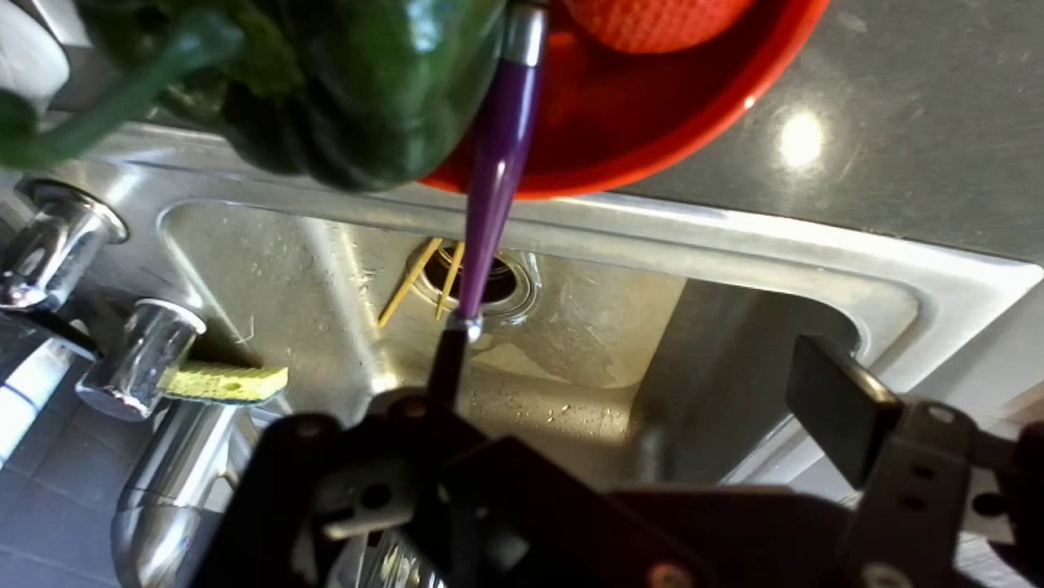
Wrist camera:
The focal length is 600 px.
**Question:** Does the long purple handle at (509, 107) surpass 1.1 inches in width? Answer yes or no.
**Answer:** no

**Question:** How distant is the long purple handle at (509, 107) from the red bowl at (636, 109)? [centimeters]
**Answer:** The 3D distance between the red bowl at (636, 109) and the long purple handle at (509, 107) comes to 3.3 centimeters.

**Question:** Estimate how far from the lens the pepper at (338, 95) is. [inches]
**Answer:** The pepper at (338, 95) has a depth from the camera of 3.9 inches.

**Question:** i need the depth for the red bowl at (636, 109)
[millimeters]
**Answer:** In this image, the depth of the red bowl at (636, 109) is roughly 155 millimeters.

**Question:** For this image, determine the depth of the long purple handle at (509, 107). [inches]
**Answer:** The distance between the lens and the long purple handle at (509, 107) is 5.8 inches.

